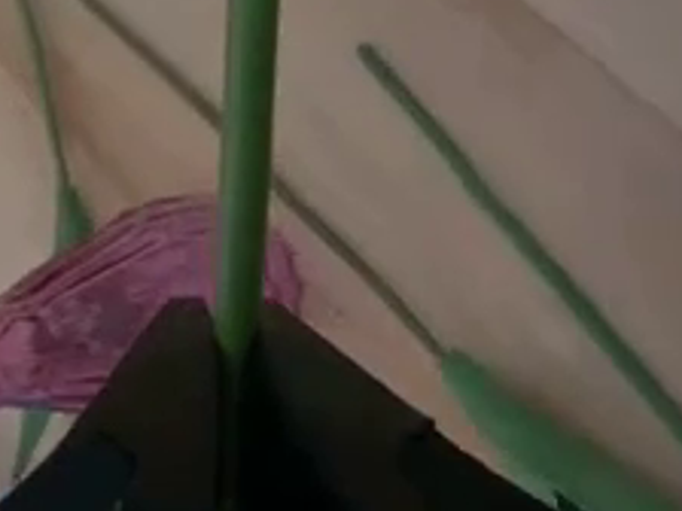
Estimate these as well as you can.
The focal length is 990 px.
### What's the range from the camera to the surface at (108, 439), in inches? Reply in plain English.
The estimated depth of the surface at (108, 439) from the camera is 2.8 inches.

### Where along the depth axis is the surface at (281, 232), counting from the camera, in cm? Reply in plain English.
The estimated depth of the surface at (281, 232) from the camera is 32.6 centimetres.

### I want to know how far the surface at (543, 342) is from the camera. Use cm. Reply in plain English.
The range from the camera to the surface at (543, 342) is 29.8 centimetres.

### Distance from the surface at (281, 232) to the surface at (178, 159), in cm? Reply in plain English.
A string stretched from the surface at (178, 159) to the surface at (281, 232) would measure 4.6 centimetres.

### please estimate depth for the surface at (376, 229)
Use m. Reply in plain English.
The depth of the surface at (376, 229) is 0.314 metres.

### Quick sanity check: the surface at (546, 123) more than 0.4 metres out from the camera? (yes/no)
No

